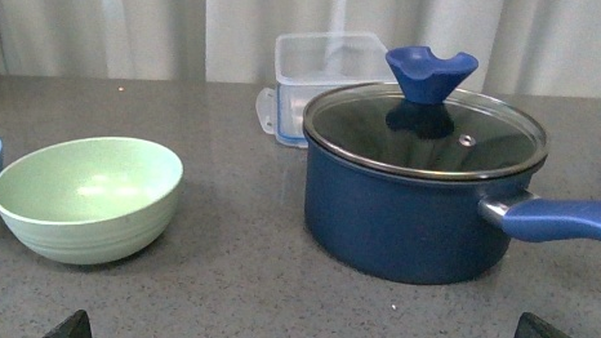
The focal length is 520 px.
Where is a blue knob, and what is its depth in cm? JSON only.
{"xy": [428, 78], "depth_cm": 33.3}
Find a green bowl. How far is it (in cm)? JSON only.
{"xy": [83, 200], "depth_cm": 42.1}
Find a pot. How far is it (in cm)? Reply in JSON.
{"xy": [418, 181], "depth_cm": 30.1}
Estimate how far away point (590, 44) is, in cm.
67.6
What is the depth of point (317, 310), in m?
0.328
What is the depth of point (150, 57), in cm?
74.0
